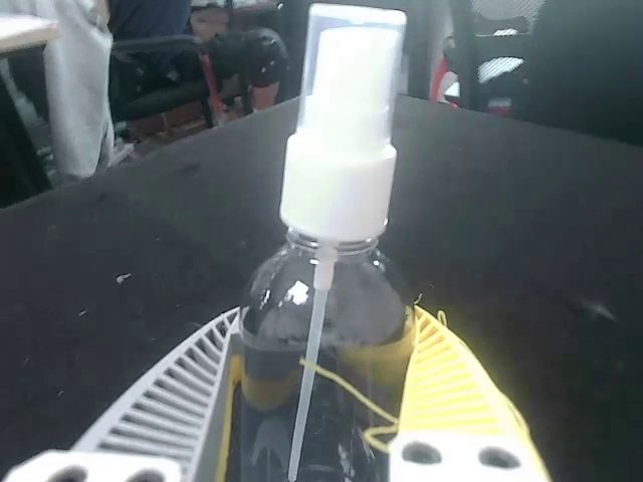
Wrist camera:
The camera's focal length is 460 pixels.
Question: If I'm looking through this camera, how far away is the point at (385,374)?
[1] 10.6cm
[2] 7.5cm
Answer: 1

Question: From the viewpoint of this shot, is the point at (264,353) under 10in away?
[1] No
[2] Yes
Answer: 2

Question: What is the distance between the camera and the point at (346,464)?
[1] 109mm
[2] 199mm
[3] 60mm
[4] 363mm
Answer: 1

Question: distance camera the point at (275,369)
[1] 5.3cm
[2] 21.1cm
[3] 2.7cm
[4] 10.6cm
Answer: 4

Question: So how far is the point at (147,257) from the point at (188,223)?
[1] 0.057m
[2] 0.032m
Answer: 1

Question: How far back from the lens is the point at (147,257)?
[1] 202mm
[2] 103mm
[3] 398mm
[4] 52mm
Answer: 3

